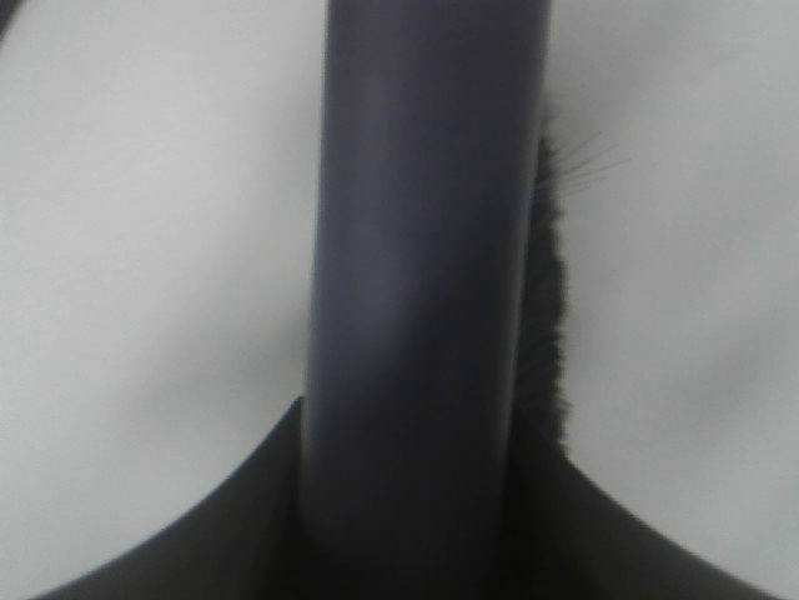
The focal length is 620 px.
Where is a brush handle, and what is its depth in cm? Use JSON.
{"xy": [433, 80], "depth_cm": 7.8}
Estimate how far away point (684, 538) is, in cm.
17.7
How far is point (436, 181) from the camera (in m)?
0.079
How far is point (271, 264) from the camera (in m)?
0.144
